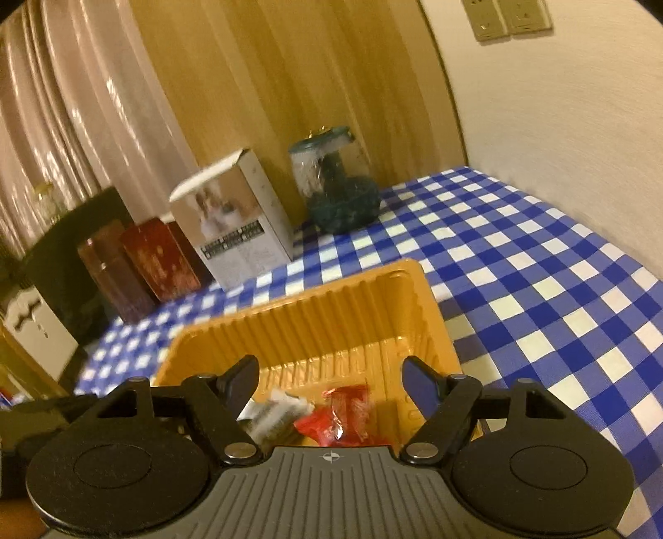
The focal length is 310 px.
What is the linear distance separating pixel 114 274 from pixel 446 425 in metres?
0.61

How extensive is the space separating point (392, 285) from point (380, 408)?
10.7 cm

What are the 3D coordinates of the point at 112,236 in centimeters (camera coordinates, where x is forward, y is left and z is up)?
(47.4, 41.6, 9.6)

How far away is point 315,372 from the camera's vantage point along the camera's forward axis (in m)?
0.29

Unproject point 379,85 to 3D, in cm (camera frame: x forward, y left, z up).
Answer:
(47.6, -8.8, 36.9)

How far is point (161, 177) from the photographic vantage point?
1269mm

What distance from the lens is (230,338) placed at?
313 mm

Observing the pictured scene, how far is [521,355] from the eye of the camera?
22.0 cm

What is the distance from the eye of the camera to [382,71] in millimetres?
462

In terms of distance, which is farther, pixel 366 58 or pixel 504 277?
pixel 366 58

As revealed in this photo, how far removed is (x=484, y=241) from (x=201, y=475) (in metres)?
0.39

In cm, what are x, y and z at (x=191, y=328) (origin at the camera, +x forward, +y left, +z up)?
(32.1, 15.8, -4.6)

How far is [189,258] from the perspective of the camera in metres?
0.51

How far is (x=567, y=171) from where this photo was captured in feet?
0.97

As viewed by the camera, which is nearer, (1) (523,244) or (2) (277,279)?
(1) (523,244)

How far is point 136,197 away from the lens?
1304 millimetres

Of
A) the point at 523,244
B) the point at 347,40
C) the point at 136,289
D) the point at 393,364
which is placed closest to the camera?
the point at 393,364

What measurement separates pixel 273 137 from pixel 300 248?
212 mm

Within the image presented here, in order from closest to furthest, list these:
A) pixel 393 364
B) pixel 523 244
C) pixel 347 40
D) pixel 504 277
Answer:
1. pixel 393 364
2. pixel 504 277
3. pixel 523 244
4. pixel 347 40

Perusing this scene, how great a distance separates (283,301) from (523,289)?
9.55 inches

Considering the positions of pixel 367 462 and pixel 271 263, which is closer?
pixel 367 462

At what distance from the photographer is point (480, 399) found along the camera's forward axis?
80 millimetres

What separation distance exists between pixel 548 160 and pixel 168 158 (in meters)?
1.48
